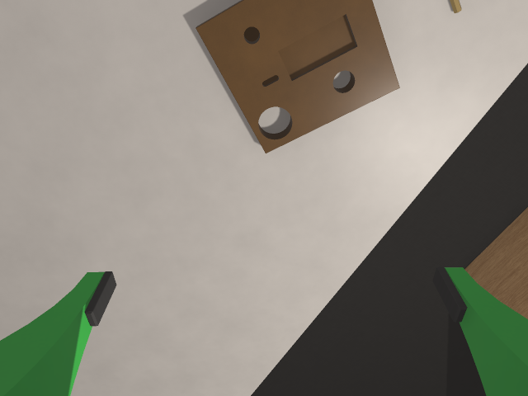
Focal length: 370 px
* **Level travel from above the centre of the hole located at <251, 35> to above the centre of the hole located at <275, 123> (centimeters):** 9.2
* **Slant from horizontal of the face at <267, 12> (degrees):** 0
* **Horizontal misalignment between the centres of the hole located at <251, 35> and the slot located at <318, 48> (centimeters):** 6.6
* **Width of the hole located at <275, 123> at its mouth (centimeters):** 3.7
